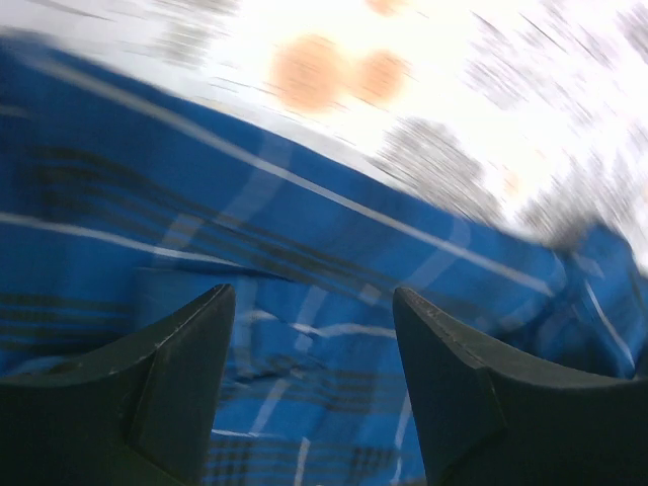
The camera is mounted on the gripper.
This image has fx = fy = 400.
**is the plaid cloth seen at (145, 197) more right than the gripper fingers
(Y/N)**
N

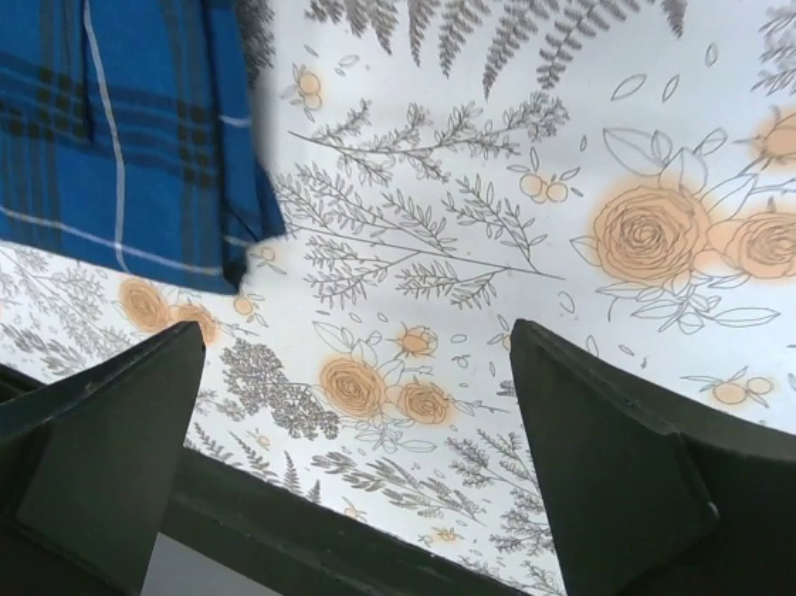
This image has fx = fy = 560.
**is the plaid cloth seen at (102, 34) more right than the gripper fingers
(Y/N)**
N

